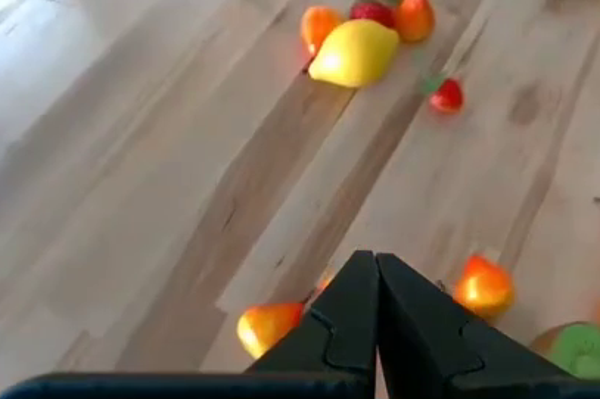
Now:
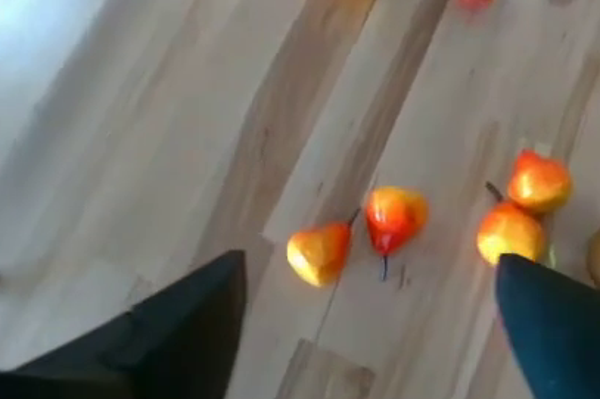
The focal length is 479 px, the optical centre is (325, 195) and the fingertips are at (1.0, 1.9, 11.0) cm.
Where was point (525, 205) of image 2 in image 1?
[470, 307]
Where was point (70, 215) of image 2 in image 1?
[23, 259]
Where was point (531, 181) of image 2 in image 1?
[477, 285]
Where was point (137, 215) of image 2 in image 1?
[93, 268]
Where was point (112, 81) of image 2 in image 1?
[92, 133]
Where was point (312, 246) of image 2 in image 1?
[263, 324]
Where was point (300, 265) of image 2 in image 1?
[248, 341]
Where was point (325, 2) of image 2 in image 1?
[308, 88]
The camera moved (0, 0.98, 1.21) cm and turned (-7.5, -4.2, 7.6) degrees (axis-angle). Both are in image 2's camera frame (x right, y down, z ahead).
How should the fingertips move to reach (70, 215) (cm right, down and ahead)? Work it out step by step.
In image 1: (23, 259)
Lens distortion: small
With the camera's turn undone = (23, 259) rotated by (7.5, 4.2, -7.6) degrees = (80, 230)
Parallax in y = 230 - 215 = 15 px
Pixels from centre = 230 - 195 = 35 px
Depth = (focal length * move down - pixels from centre * move ahead) / parallax = (479 * 0.98 - 35 * 1.21) / 15 = (469.42 - 42.35) / 15 = 427.07 / 15 = 28.5 cm
Right of the camera ≈ -15.4 cm
Down from the camera ≈ 1.2 cm
From the fingertips = (right, down, depth) - fingertips = (-15.4, 1.2, 28.5) - (1.0, 1.9, 11.0) = (-16.4, -0.7, 17.5) cm
Would the fingertips close on that exact spot? no
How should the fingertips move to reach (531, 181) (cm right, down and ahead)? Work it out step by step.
In image 1: (477, 285)
Lens distortion: small
With the camera's turn undone = (477, 285) rotated by (7.5, 4.2, -7.6) degrees = (521, 200)
Parallax in y = 200 - 181 = 19 px
Pixels from centre = 200 - 195 = 5 px
Depth = (focal length * move down - pixels from centre * move ahead) / parallax = (479 * 0.98 - 5 * 1.21) / 19 = (469.42 - 6.05) / 19 = 463.37 / 19 = 24.4 cm
Right of the camera = (x - centre x) * depth / focal length = (531 - 325) * 24.4 / 479 = 10.5 cm
Down from the camera = (y - centre y) * depth / focal length = (181 - 195) * 24.4 / 479 = -0.7 cm
From the fingertips = (right, down, depth) - fingertips = (10.5, -0.7, 24.4) - (1.0, 1.9, 11.0) = (9.5, -2.6, 13.4) cm
Would the fingertips close on that exact spot? no
